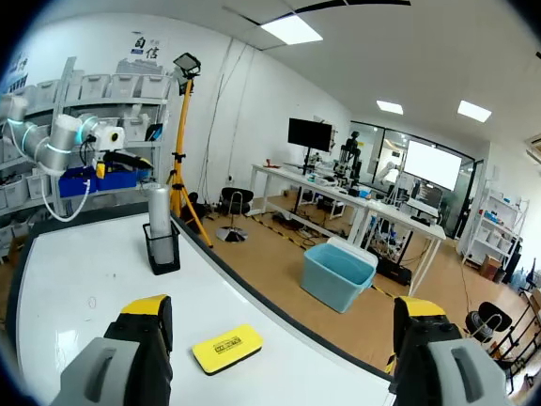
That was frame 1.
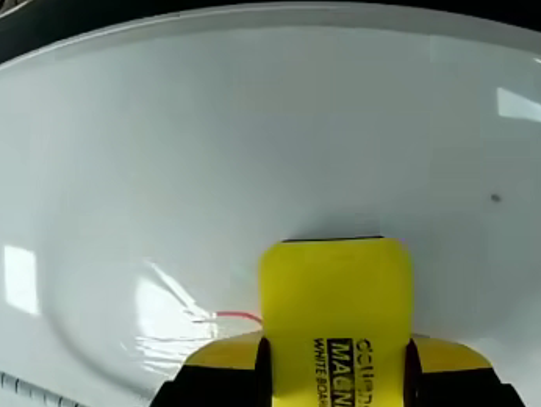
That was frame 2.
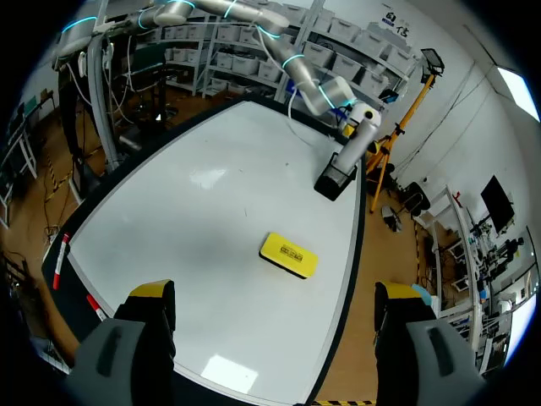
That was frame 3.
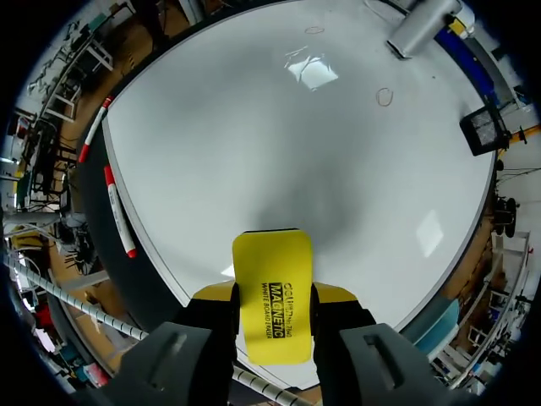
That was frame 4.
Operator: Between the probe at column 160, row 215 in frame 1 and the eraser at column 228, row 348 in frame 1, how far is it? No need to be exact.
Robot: 0.3 meters.
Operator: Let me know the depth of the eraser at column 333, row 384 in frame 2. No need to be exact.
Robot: 0.1 meters.
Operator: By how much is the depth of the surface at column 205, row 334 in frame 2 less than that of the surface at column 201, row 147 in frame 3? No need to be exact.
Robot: 0.3 meters.
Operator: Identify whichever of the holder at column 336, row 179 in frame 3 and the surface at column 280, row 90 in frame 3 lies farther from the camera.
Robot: The surface at column 280, row 90 in frame 3.
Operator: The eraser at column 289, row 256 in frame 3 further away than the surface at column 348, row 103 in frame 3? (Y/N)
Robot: N.
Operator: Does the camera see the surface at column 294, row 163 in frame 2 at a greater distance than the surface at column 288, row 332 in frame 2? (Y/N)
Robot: Y.
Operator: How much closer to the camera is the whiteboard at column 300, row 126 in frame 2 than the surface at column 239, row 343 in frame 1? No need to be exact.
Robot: 0.1 meters.
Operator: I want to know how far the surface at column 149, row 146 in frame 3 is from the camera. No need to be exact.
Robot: 0.4 meters.
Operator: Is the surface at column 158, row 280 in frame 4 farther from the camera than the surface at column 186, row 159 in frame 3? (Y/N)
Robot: N.
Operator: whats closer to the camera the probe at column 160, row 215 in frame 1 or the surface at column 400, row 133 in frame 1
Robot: The probe at column 160, row 215 in frame 1.
